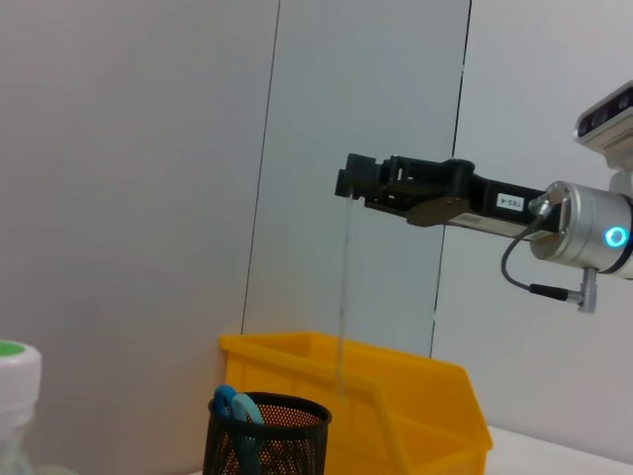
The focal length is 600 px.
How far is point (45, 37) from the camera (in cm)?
41.6
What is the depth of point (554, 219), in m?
0.416
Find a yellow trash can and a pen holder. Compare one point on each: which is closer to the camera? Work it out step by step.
Yellow trash can: at (407, 418), depth ≈ 58.3 cm
Pen holder: at (289, 445), depth ≈ 36.8 cm
Compare the depths: 36.8 < 58.3
Answer: pen holder
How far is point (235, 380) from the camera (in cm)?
56.2
